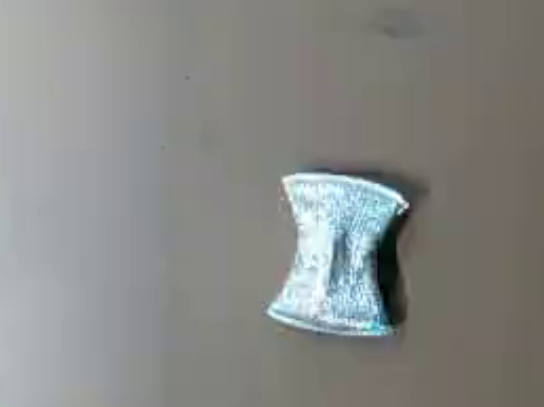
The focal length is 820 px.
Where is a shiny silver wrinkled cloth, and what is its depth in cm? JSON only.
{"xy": [346, 214], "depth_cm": 59.3}
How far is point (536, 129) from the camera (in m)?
0.61
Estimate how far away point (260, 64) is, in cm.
60.8
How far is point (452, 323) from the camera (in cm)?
62.2
